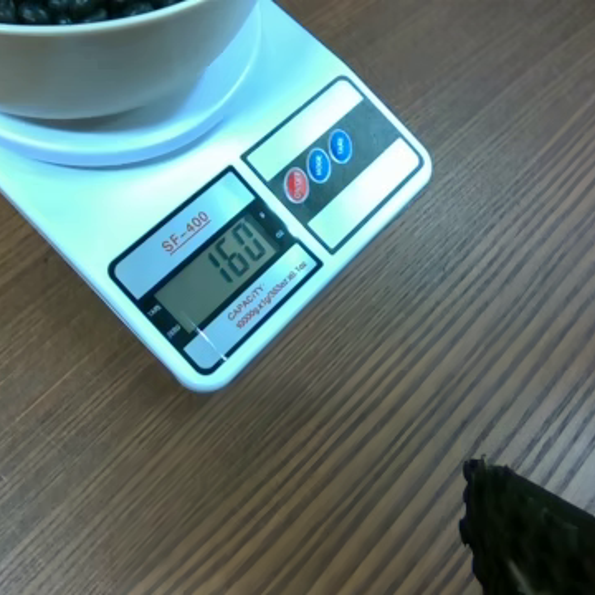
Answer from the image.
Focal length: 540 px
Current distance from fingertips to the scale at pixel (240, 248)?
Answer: ~12.9 centimeters
